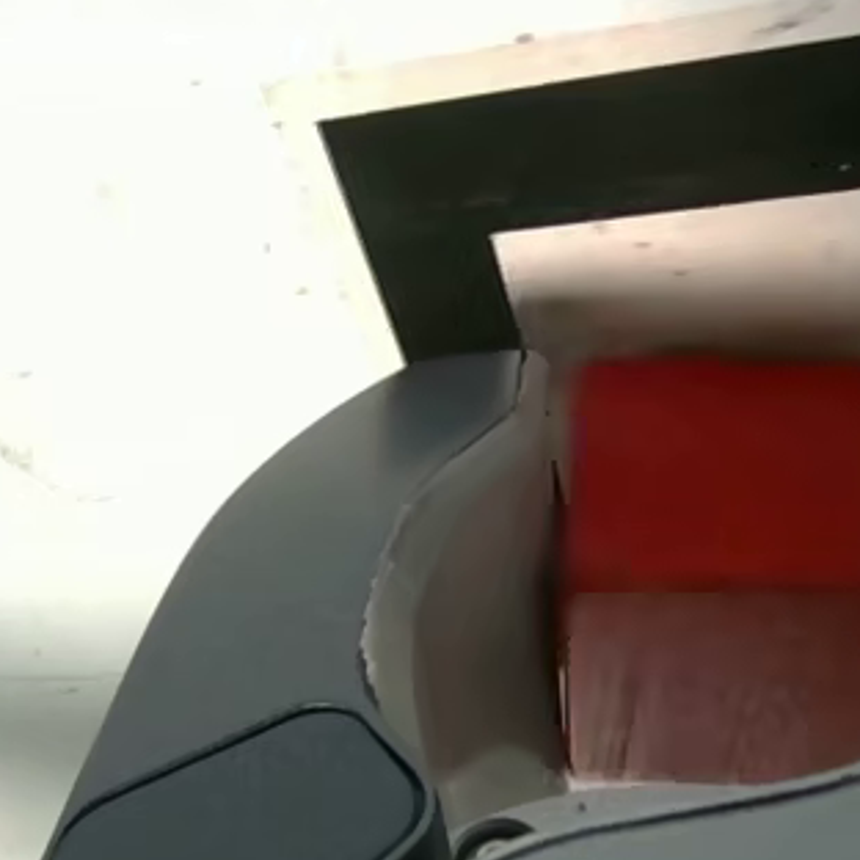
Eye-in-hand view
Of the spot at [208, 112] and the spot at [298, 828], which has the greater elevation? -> Of the spot at [208, 112] and the spot at [298, 828], the spot at [298, 828] is higher.
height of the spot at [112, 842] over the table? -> The spot at [112, 842] is 9.2 centimeters above the table.
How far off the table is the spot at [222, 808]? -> Measured up from the table, the spot at [222, 808] is at 8.9 centimeters.
